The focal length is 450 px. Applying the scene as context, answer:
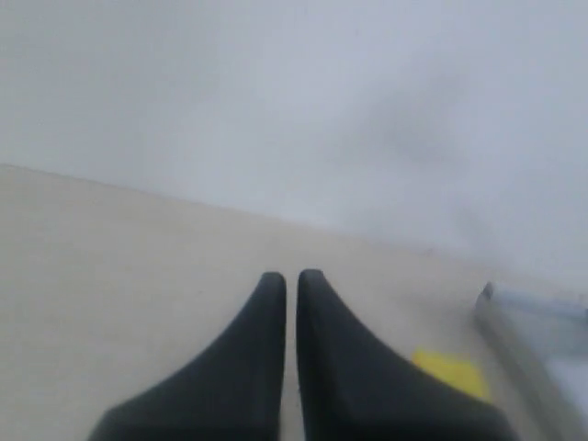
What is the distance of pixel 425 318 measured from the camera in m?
0.60

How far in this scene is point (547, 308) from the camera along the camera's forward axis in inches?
24.71

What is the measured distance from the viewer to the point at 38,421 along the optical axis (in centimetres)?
31.6

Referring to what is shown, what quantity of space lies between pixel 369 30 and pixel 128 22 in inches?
12.38

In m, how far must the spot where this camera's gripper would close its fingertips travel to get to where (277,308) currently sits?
0.03

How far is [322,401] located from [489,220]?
0.76 meters

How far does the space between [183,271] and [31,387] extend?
8.47 inches

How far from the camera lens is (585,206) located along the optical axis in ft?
2.47

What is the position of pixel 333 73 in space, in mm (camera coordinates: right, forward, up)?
(57, 630, 175)

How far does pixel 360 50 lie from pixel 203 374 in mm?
606

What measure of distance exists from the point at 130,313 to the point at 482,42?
562 mm

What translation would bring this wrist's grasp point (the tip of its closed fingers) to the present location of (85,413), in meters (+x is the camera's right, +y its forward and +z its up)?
(-0.151, 0.213, -0.124)

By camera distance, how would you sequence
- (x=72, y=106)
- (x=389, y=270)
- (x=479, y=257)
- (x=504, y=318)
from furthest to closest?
(x=479, y=257) → (x=389, y=270) → (x=72, y=106) → (x=504, y=318)

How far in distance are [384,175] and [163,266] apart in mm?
362

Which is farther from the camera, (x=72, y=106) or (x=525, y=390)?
(x=72, y=106)

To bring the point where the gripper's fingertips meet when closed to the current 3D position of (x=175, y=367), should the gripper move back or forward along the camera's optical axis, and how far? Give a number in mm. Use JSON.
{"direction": "forward", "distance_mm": 276}

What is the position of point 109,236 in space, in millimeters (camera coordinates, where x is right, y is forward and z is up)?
(-227, 568, -46)

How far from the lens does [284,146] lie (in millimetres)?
673

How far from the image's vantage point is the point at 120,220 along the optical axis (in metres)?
0.61

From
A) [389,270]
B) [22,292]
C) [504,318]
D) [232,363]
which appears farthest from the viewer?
[389,270]

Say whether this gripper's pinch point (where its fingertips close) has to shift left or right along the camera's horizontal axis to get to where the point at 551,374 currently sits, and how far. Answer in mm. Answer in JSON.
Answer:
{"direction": "right", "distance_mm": 277}

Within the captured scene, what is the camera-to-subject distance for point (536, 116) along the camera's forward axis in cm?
68.0

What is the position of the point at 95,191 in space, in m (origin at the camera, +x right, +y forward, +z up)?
(-0.290, 0.671, 0.012)

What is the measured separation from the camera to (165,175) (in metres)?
0.68

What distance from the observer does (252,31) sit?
1.967ft

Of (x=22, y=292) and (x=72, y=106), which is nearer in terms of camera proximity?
(x=22, y=292)

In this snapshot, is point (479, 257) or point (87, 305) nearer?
point (87, 305)
